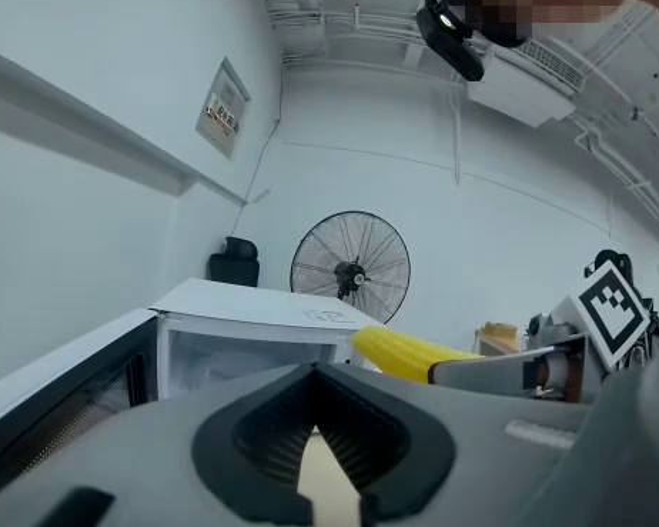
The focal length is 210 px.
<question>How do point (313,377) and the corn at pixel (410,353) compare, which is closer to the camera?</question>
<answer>point (313,377)</answer>
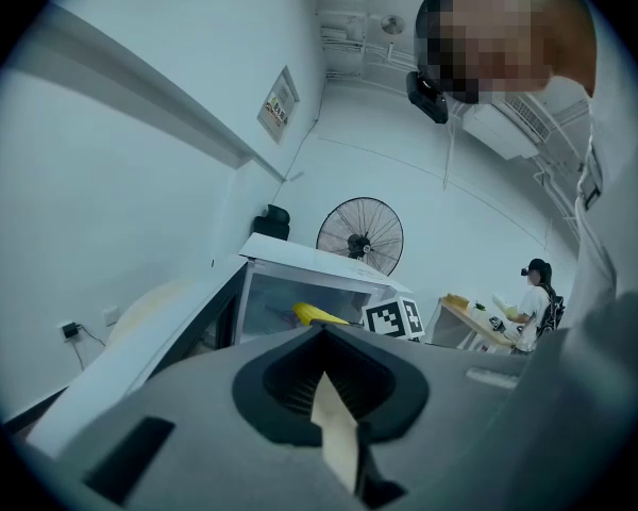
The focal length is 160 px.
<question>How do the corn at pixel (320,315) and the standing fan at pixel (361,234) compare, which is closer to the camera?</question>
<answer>the corn</answer>
